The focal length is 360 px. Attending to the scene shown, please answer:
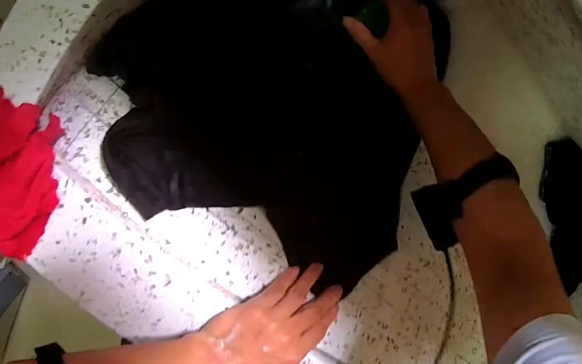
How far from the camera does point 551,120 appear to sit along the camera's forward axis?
18.29 inches

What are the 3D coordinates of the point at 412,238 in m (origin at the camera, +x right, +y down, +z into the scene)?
(0.144, 0.067, 0.414)

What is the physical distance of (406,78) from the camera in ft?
1.115

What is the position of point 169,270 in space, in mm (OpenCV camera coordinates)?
(-106, 75, 295)

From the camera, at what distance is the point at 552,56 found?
1.193ft

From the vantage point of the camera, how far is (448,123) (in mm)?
321

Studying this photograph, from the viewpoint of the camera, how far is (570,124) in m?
0.442

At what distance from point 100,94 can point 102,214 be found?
112 millimetres

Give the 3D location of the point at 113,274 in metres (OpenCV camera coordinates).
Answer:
(-0.160, 0.079, 0.290)

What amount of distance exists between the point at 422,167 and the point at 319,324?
23.0 cm

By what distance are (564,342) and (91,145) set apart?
400 mm

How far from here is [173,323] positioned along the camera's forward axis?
310mm

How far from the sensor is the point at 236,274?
33.0 centimetres

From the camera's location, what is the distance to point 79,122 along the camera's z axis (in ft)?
0.940

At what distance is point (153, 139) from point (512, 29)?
0.461 metres

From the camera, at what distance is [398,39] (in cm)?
34.3

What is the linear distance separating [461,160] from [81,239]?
35.2 cm
